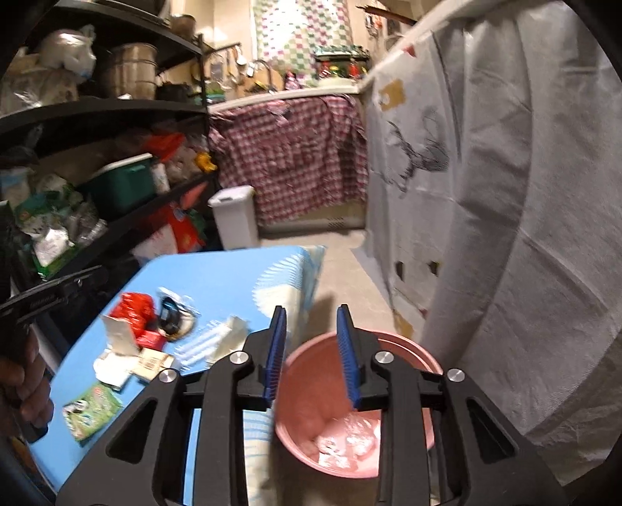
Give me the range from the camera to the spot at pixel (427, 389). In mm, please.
About 68 mm
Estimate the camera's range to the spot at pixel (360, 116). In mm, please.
About 1047 mm
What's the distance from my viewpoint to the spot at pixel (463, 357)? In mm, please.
About 298 mm
